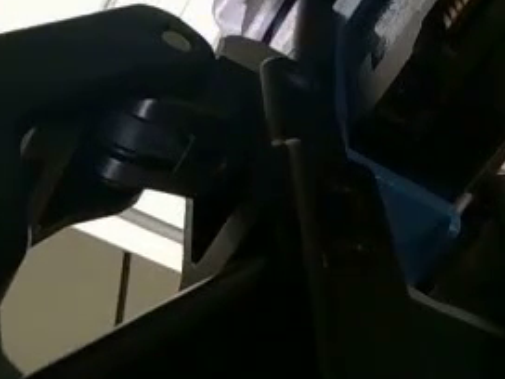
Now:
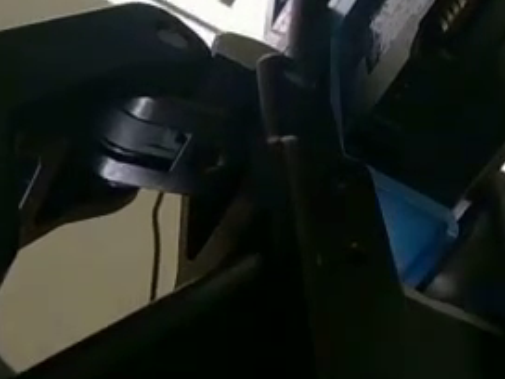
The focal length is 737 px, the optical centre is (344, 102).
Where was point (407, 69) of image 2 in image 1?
moved
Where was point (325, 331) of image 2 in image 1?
on the gripper
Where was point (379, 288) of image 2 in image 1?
on the gripper
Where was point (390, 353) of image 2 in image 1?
on the gripper
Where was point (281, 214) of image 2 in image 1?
on the gripper
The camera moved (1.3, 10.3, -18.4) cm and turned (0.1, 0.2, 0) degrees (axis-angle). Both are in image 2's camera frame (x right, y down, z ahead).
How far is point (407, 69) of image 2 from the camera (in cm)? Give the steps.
In image 1: it moved, so can't triangulate
Depth by eye ≈ 11.6 cm
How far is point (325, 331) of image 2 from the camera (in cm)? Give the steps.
In image 1: it moves with the camera, so can't triangulate
Depth by eye ≈ 7.1 cm
